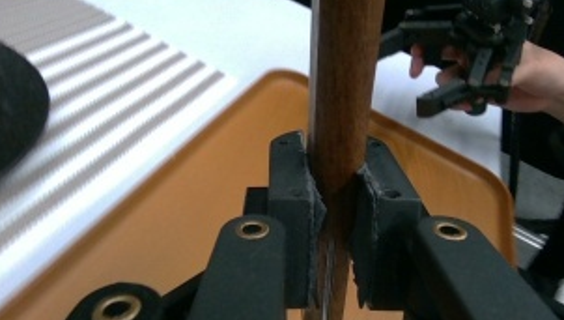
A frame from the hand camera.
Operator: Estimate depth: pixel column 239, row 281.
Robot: I'd say 5.9 cm.
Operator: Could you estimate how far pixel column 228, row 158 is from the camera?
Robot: About 32.3 cm.
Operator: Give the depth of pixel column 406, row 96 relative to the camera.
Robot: That's 48.5 cm.
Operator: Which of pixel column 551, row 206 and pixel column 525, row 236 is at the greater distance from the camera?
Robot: Looks like pixel column 551, row 206.
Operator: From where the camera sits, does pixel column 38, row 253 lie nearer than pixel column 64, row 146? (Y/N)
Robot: Y.
